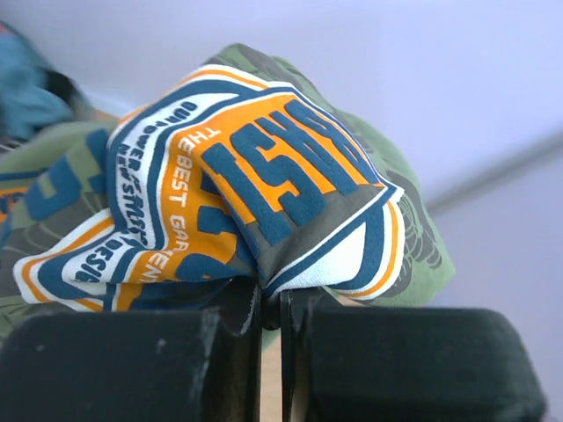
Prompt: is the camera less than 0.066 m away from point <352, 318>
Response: yes

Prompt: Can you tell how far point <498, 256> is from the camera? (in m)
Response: 0.820 m

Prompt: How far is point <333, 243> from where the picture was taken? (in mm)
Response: 101 mm

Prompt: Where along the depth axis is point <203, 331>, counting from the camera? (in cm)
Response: 3.5 cm

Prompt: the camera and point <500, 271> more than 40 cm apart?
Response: yes

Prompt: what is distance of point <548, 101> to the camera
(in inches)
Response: 26.3 in

